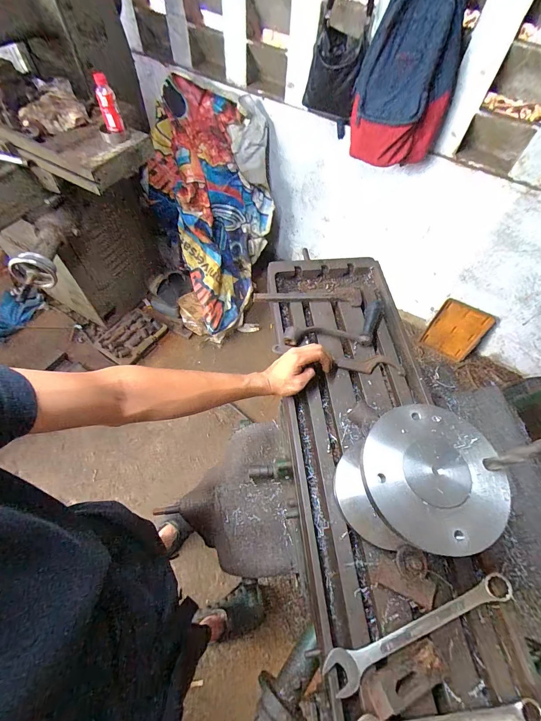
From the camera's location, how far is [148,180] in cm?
144.3

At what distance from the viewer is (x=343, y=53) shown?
1.088 meters

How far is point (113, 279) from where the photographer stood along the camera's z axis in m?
1.525

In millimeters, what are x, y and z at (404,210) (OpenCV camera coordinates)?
(594, -666, 1391)

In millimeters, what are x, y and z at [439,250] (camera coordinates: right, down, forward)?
(767, -500, 1424)

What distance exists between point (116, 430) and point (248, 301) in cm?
92.8

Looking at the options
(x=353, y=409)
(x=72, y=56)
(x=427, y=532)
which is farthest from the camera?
(x=72, y=56)

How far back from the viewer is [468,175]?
1166 mm

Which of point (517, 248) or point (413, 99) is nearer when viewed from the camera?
point (413, 99)

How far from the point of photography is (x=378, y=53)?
977 mm

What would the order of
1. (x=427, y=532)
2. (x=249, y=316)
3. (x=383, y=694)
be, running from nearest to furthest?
(x=427, y=532), (x=383, y=694), (x=249, y=316)

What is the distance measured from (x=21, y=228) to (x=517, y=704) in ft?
5.469

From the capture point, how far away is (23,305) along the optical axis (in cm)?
172.6

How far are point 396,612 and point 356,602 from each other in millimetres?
57

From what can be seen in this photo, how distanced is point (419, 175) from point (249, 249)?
0.829 meters

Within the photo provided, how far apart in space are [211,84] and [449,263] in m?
1.290

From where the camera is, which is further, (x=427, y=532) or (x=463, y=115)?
(x=463, y=115)

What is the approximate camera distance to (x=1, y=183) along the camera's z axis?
1009 millimetres

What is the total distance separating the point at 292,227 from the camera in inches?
68.72

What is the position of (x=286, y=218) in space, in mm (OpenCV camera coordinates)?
(88, -781, 1722)

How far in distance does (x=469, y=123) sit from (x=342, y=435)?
1.225 metres

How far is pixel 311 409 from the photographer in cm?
55.9

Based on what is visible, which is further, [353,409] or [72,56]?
[72,56]
